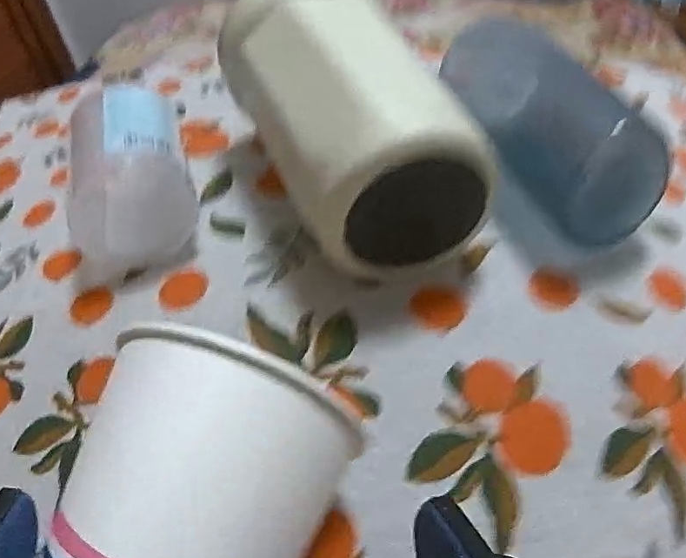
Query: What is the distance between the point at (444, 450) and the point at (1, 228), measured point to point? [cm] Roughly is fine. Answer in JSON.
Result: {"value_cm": 26}
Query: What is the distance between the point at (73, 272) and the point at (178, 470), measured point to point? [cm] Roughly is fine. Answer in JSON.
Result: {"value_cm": 16}
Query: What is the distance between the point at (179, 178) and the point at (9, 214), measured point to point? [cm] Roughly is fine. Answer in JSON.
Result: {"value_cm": 14}
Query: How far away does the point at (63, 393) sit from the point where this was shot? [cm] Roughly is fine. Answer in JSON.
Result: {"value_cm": 18}
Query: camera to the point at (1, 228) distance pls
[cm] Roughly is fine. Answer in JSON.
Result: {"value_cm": 26}
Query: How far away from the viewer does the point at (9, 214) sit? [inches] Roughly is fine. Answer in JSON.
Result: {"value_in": 10}
